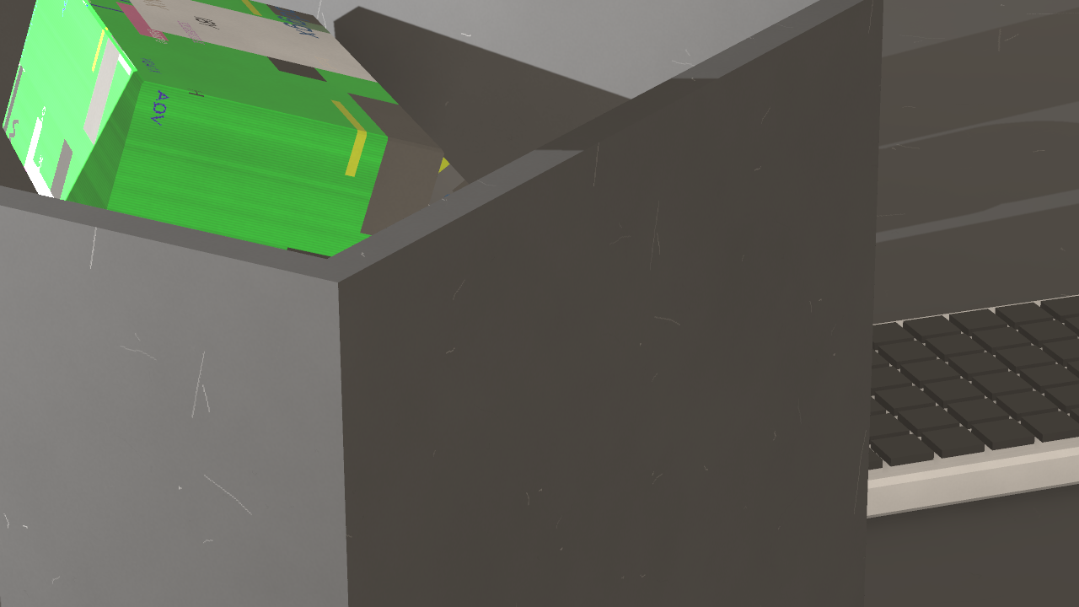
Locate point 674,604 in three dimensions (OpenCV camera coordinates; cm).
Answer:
(3.6, 8.0, 87.1)

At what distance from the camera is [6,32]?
1076 mm

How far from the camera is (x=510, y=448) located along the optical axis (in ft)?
2.561

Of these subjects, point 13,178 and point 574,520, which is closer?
point 574,520

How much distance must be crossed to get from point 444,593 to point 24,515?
0.102m

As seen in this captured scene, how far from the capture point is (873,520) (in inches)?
43.43

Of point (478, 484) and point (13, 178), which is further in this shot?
point (13, 178)

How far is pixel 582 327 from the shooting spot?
31.46 inches

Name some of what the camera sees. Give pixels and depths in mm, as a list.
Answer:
- box [215,122]: 846 mm

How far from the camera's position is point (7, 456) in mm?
776

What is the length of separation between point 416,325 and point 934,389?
46.0 cm

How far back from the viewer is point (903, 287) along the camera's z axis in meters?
1.302

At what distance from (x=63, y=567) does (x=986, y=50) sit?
898 mm

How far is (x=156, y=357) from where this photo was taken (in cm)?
74.0

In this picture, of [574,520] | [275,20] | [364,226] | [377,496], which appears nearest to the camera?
[377,496]

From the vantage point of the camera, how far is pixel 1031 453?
3.672ft

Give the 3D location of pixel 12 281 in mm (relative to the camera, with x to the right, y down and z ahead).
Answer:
(-121, -5, 756)

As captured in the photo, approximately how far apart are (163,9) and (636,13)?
0.135m
